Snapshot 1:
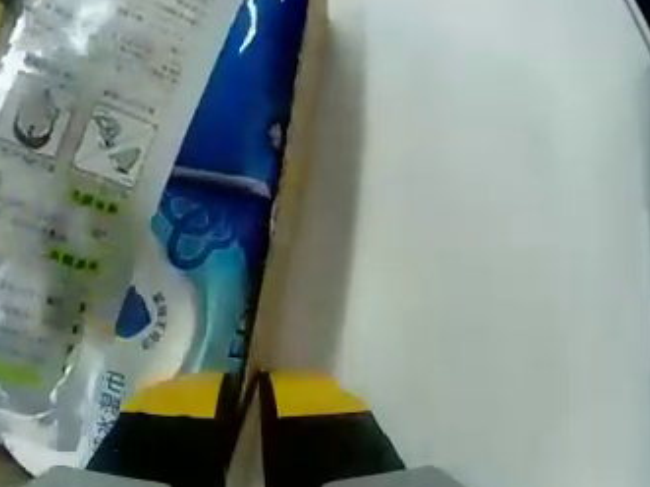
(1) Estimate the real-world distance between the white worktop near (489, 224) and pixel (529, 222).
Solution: 2.4 cm.
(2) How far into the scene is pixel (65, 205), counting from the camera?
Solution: 8.2 cm.
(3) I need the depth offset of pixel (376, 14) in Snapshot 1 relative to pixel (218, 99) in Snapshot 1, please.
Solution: 8.6 cm.
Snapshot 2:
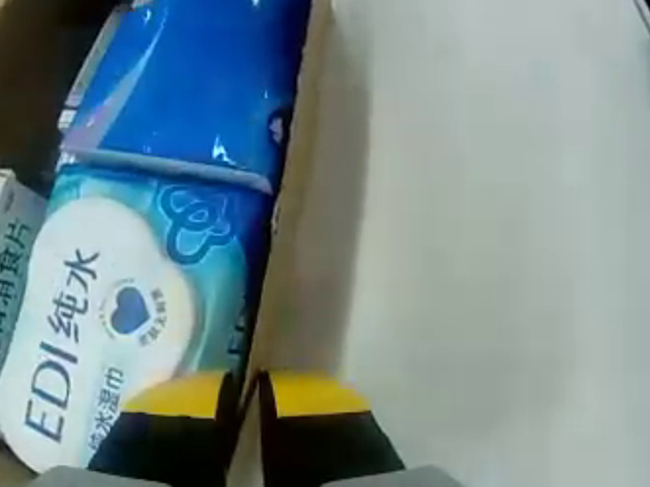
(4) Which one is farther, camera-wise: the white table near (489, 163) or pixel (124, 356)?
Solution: The white table near (489, 163).
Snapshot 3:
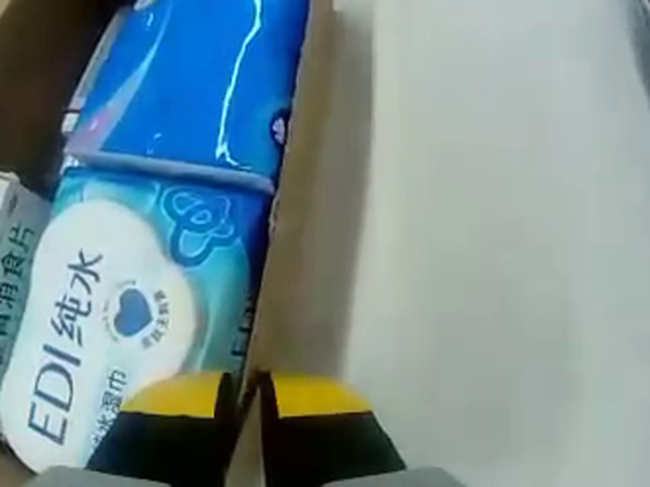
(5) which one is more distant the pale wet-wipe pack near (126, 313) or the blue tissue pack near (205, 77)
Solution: The blue tissue pack.
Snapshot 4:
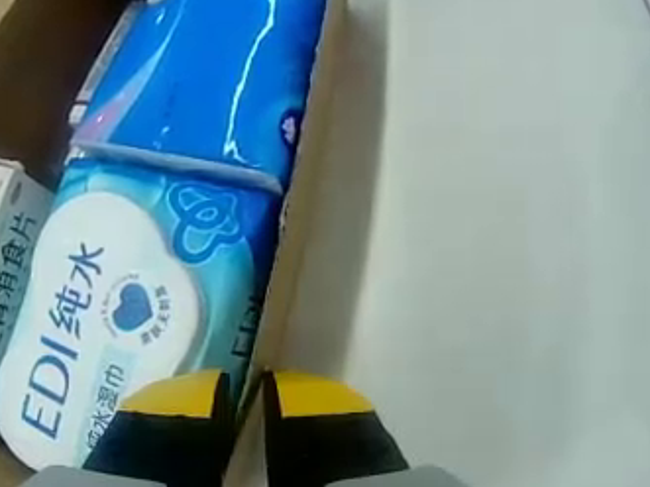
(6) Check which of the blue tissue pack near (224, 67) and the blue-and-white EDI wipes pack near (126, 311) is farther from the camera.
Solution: The blue tissue pack.
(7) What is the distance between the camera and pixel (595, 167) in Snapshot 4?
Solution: 20.4 cm.
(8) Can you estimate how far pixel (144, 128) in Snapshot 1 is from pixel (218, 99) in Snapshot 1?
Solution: 6.9 cm.
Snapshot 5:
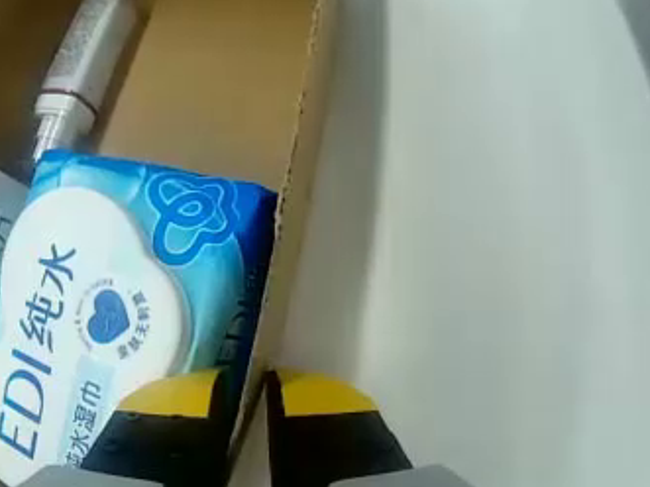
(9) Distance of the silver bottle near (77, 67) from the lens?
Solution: 16.4 cm.
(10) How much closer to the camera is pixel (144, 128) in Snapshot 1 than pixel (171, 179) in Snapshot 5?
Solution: 3.9 cm.
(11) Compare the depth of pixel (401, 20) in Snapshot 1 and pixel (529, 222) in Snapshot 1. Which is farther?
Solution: Pixel (401, 20) in Snapshot 1.
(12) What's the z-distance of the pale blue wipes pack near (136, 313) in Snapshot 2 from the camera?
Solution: 12.5 cm.
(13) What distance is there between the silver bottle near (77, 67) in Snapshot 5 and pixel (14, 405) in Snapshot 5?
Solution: 15.9 cm.
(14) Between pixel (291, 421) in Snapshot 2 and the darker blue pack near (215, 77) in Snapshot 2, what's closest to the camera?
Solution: Pixel (291, 421) in Snapshot 2.
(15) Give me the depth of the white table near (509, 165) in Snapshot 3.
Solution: 20.4 cm.
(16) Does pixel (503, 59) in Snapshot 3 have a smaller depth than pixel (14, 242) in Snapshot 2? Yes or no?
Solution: No.
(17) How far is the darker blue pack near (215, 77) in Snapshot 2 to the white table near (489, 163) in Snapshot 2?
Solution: 14.6 cm.
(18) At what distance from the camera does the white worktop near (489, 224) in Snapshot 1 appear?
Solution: 20.2 cm.
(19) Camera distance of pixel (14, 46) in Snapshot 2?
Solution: 14.3 cm.
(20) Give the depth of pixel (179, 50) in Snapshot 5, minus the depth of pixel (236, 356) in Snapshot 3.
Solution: 5.9 cm.
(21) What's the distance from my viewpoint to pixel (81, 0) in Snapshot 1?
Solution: 7.2 cm.
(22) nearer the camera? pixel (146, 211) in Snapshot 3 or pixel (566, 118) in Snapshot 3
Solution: Pixel (146, 211) in Snapshot 3.
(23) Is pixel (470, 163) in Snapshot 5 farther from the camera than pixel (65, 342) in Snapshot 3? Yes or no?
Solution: Yes.
